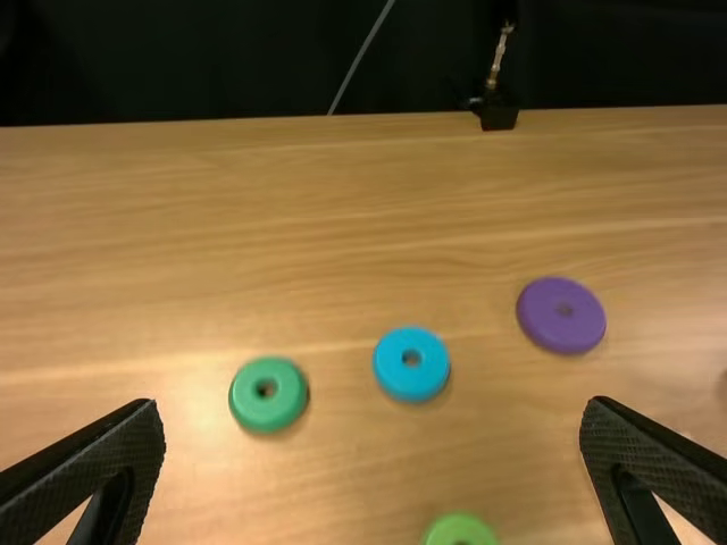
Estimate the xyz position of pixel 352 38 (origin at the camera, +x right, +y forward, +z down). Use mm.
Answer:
(-19, 574, -302)

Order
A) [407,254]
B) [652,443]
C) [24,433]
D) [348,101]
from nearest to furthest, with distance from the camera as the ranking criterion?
1. [652,443]
2. [24,433]
3. [407,254]
4. [348,101]

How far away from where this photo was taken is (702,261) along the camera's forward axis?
1.521 ft

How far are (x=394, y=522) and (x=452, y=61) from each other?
22.75 inches

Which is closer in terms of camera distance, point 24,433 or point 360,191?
point 24,433

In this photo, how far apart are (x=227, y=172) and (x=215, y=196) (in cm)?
4.3

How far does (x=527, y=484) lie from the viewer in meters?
0.317

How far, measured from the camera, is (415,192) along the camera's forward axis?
19.96 inches

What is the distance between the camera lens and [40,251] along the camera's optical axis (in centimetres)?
42.7

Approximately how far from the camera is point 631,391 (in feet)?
1.202

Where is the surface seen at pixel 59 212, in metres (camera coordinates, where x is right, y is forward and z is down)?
(-0.321, 0.459, -0.060)

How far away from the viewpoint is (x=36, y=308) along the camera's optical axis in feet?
1.272

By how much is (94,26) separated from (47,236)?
0.869ft

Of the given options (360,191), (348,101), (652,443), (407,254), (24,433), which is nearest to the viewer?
(652,443)

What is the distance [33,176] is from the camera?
0.491 m

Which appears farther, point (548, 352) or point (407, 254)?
point (407, 254)

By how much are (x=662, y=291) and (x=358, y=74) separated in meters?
0.459

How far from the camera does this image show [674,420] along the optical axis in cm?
35.2

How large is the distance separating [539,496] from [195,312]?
12.21 inches

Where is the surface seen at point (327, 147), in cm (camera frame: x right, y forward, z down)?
(-4.9, 55.2, -15.3)

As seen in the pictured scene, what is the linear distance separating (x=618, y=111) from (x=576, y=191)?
0.215 metres

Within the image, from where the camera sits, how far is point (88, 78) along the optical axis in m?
0.557

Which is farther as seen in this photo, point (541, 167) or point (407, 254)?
point (541, 167)
